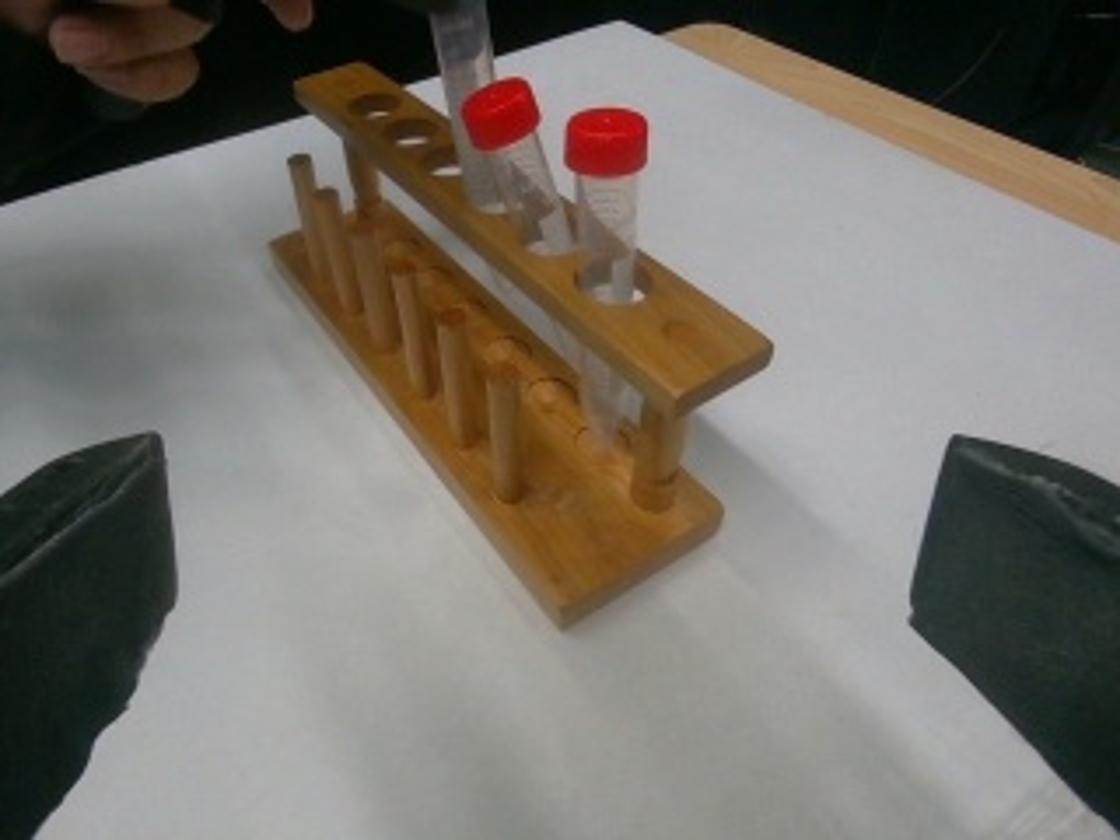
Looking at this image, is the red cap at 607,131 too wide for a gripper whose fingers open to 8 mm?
Yes.
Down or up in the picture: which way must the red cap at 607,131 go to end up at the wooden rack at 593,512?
down
